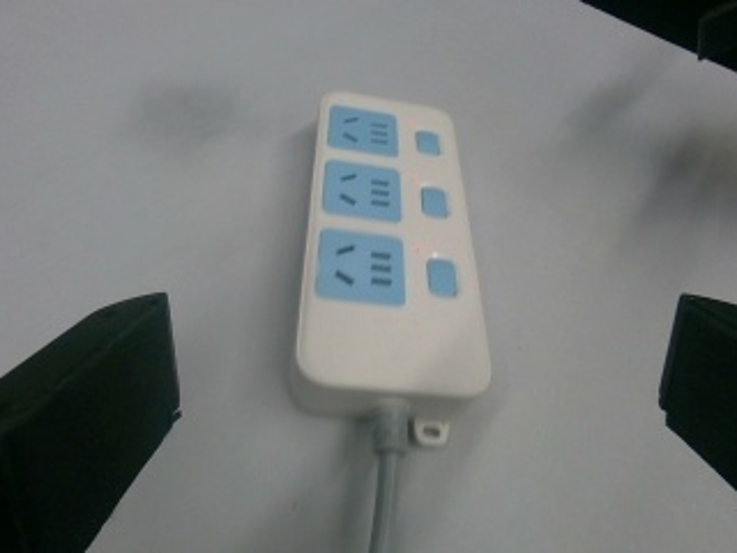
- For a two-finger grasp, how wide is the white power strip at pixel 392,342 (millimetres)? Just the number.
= 69
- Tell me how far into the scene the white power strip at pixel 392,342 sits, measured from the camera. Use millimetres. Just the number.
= 179
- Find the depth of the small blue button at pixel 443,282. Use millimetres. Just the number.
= 199
